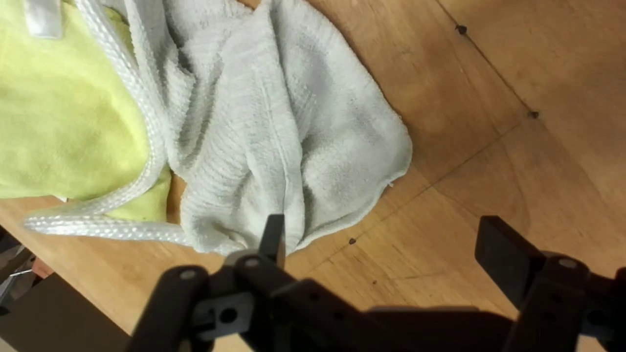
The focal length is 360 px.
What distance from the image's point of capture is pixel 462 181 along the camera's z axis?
250 millimetres

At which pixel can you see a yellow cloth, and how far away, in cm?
(69,112), 25.0 cm

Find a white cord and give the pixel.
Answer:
[113,229]

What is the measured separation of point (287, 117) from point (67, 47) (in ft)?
0.52

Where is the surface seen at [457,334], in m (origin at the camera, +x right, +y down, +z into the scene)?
(0.034, 0.038, 0.087)

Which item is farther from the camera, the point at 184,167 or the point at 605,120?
the point at 184,167

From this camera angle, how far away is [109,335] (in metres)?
0.77

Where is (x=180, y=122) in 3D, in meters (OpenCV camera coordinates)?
(-0.090, -0.037, 0.241)

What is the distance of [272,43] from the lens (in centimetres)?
20.8

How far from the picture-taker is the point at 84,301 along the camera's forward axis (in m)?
0.77

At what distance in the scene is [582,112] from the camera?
215 mm

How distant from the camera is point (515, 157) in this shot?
0.23m

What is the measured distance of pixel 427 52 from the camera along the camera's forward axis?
0.22 meters

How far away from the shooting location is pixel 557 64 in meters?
0.21

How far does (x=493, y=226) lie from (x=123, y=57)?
0.728 ft

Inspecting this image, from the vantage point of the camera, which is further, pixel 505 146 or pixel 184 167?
pixel 184 167

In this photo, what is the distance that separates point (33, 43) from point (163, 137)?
10.5 cm

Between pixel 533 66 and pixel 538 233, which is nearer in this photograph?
pixel 533 66

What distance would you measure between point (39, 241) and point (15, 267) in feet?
4.34
